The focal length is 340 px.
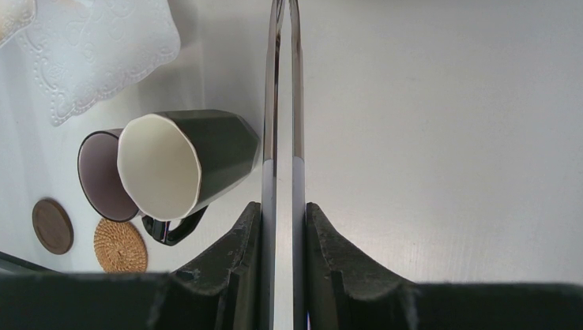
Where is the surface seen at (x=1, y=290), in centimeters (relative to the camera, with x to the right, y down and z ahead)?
(-2.9, 1.2, 3.3)

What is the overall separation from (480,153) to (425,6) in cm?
12.0

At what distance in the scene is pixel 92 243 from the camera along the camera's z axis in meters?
0.491

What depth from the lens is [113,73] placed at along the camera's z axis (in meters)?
0.397

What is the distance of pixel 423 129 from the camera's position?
278 mm

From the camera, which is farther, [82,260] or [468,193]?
[82,260]

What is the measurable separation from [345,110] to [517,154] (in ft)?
0.447

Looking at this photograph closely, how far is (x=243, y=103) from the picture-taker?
341mm

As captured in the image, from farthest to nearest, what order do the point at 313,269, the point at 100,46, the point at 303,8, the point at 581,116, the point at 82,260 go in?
1. the point at 82,260
2. the point at 100,46
3. the point at 303,8
4. the point at 581,116
5. the point at 313,269

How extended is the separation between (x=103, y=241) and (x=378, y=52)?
0.435 metres

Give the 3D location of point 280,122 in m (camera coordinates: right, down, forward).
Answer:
(-0.011, -0.039, 0.316)

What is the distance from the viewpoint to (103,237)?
0.470 metres

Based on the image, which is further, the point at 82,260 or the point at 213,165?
the point at 82,260

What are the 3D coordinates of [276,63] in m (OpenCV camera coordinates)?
(-0.013, -0.090, 0.304)

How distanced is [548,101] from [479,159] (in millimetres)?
59

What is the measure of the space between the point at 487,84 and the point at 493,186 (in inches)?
3.08

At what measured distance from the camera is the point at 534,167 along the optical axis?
0.251m

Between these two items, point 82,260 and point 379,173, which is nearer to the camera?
point 379,173

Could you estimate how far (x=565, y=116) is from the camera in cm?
23.8

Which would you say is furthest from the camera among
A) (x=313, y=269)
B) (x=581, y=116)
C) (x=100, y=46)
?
(x=100, y=46)

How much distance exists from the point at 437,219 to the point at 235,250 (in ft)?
0.790

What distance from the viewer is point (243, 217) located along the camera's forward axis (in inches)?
4.72

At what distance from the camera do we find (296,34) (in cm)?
29.4
